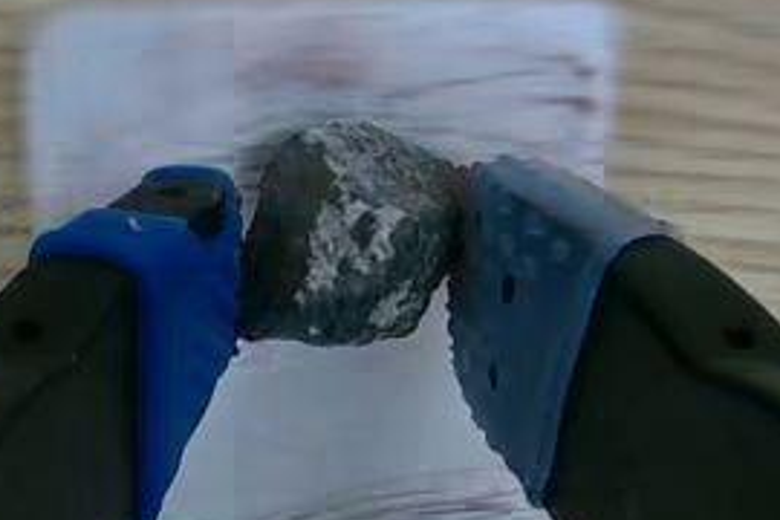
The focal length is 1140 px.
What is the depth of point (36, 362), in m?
0.09
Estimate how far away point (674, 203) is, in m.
0.14
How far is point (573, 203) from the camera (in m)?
0.11
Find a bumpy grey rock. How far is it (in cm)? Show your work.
Position in the image: (353, 238)
Opposite edges: (251, 227), (455, 242)
Size in pixels = sqrt((455 - 251)**2 + (242 - 227)**2) = 205 px
Real size ~ 2.3 cm
Depth = focal length * real size / size in pixels = 1140 * 2.3 / 205 = 12.8 cm
